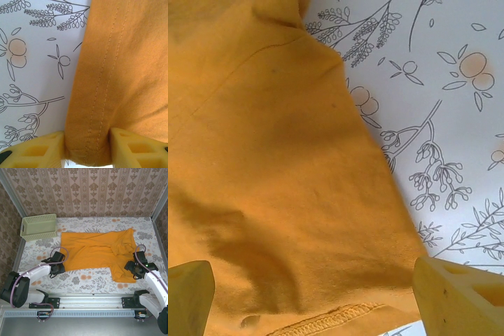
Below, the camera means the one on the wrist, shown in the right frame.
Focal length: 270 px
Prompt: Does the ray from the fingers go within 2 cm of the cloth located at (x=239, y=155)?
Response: no

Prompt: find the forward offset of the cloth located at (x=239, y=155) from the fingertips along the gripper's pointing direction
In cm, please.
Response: Looks like 7.5 cm.

